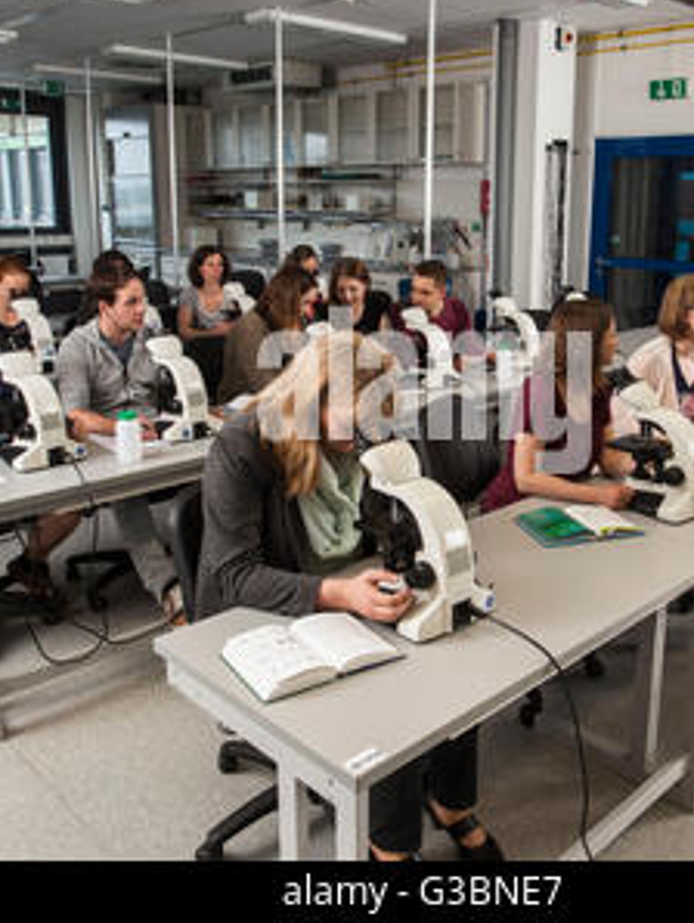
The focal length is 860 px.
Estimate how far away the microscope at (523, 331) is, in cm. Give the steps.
Endpoints: (494, 297), (531, 363)
True size ≈ 38.0 cm
Size in pixels = √((531 − 494)² + (363 − 297)²) = 76 px
Distance = focal length × true size ÷ size in pixels = 860 × 38.0 ÷ 76 = 430.0 cm
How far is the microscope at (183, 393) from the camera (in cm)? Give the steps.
Endpoints: (164, 335), (182, 437)
True size ≈ 34.8 cm
Size in pixels = √((182 − 164)² + (437 − 335)²) = 104 px
Distance = focal length × true size ÷ size in pixels = 860 × 34.8 ÷ 104 = 287.8 cm
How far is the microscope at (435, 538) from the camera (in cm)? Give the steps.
Endpoints: (402, 440), (444, 636)
True size ≈ 37.2 cm
Size in pixels = √((444 − 402)² + (636 − 440)²) = 200 px
Distance = focal length × true size ÷ size in pixels = 860 × 37.2 ÷ 200 = 160.0 cm
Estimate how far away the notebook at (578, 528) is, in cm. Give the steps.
Endpoints: (515, 518), (642, 533)
True size ≈ 31.4 cm
Size in pixels = √((642 − 515)² + (533 − 518)²) = 128 px
Distance = focal length × true size ÷ size in pixels = 860 × 31.4 ÷ 128 = 211.0 cm
